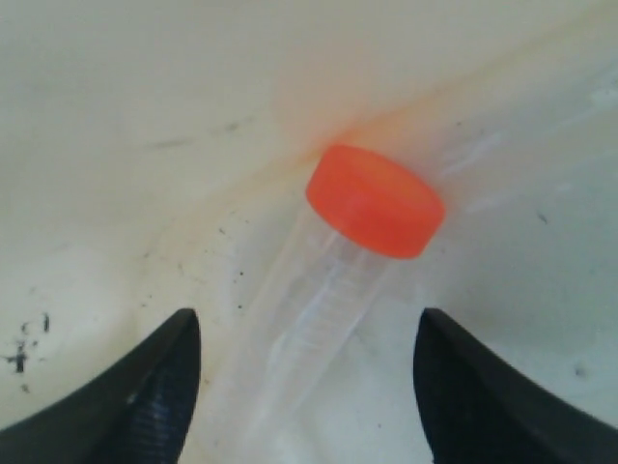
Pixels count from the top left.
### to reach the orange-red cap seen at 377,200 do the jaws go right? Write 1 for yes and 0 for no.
1

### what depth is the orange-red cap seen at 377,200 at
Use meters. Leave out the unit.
0.110

